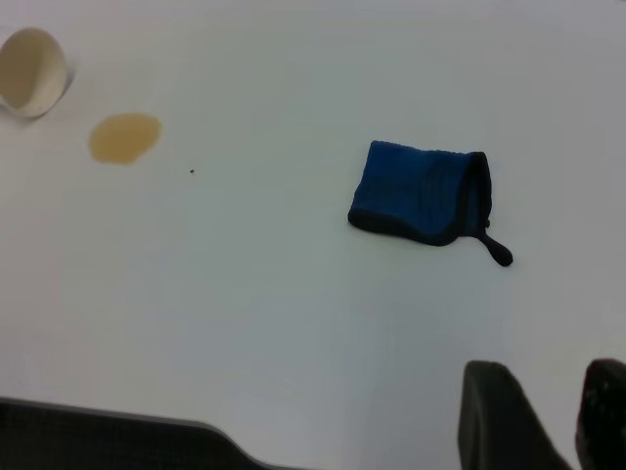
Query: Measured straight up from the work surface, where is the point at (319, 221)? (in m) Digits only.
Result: 0.000
